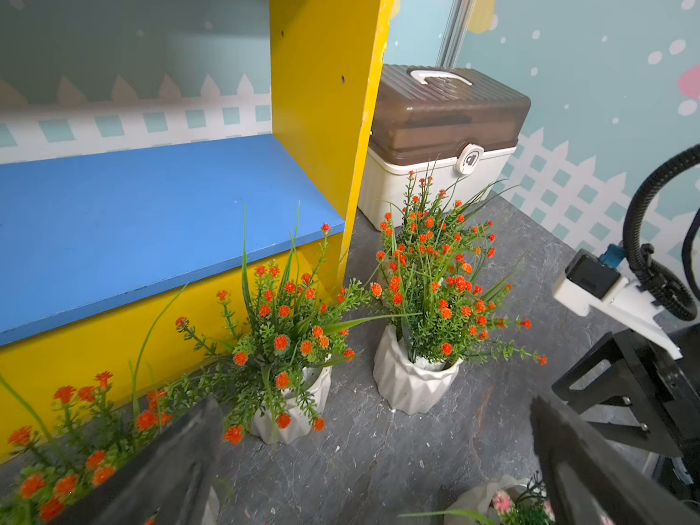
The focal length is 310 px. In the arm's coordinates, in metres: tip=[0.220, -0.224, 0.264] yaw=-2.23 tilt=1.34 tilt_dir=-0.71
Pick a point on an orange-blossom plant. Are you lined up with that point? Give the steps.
Orange-blossom plant: at (441, 322)
Where the gripper would land if it went straight down: (335, 503)
Offset right in the image ≈ 0.080 m
Offset up in the image ≈ 0.116 m
Image right, in the arm's axes = (cos(yaw), sin(yaw)) = (cos(-2.23), sin(-2.23)) = (-0.612, -0.790)
Image up, in the arm's axes = (-sin(yaw), cos(yaw)) = (0.790, -0.612)
Move = offset right · image right + offset up · image up = 0.080 · (-0.612, -0.790) + 0.116 · (0.790, -0.612) = (0.043, -0.134) m
New position = tip + move = (0.220, -0.224) + (0.043, -0.134) = (0.263, -0.358) m
Distance to move = √(0.043² + (-0.134)²) = 0.141 m
Lined up (within 0.02 m)? 0.141 ≥ 0.02, so no
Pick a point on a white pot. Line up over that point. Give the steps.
White pot: at (411, 386)
Where the gripper would land if it went straight down: (335, 503)
Offset right in the image ≈ 0.079 m
Offset up in the image ≈ 0.108 m
Image right, in the arm's axes = (cos(yaw), sin(yaw)) = (cos(-2.23), sin(-2.23)) = (-0.612, -0.790)
Image up, in the arm's axes = (-sin(yaw), cos(yaw)) = (0.790, -0.612)
Move = offset right · image right + offset up · image up = 0.079 · (-0.612, -0.790) + 0.108 · (0.790, -0.612) = (0.037, -0.129) m
New position = tip + move = (0.220, -0.224) + (0.037, -0.129) = (0.257, -0.353) m
Distance to move = √(0.037² + (-0.129)²) = 0.134 m
Lined up to begin with (within 0.02 m)? 0.134 ≥ 0.02, so no
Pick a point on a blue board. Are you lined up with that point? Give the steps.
Blue board: at (64, 238)
Where the gripper would land if it went straight down: (335, 503)
Offset right in the image ≈ -0.237 m
Offset up in the image ≈ 0.153 m
Image right, in the arm's axes = (cos(yaw), sin(yaw)) = (cos(-2.23), sin(-2.23)) = (-0.612, -0.790)
Image up, in the arm's axes = (-sin(yaw), cos(yaw)) = (0.790, -0.612)
Move = offset right · image right + offset up · image up = -0.237 · (-0.612, -0.790) + 0.153 · (0.790, -0.612) = (0.266, 0.094) m
New position = tip + move = (0.220, -0.224) + (0.266, 0.094) = (0.486, -0.130) m
Distance to move = √(0.266² + 0.094²) = 0.282 m
Lined up (within 0.02 m)? 0.282 ≥ 0.02, so no
